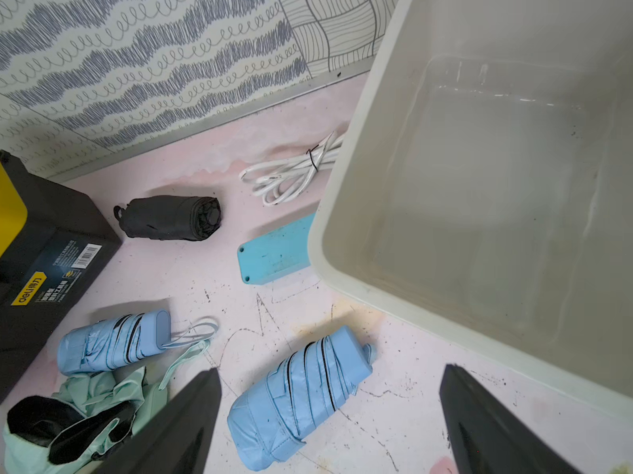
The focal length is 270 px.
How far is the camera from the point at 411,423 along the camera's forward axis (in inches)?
10.63

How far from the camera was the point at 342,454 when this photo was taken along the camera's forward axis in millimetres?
284

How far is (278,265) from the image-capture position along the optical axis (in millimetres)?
321

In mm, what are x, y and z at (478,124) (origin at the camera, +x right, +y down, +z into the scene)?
(198, -128, 313)

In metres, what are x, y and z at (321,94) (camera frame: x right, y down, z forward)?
(0.009, -0.198, 0.392)

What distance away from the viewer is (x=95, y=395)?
0.36 metres

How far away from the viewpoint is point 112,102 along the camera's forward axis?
16.68 inches

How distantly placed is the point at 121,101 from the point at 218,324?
0.36m

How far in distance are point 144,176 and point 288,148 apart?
268 mm

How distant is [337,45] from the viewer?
1.233 ft

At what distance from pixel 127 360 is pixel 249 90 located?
0.41 meters

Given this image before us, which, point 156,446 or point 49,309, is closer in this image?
point 156,446

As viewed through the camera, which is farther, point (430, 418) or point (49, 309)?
point (49, 309)

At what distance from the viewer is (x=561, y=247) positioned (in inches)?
9.84

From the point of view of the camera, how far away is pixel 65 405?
34.2cm

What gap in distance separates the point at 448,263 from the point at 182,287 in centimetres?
35.8

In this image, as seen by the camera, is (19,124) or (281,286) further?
(19,124)
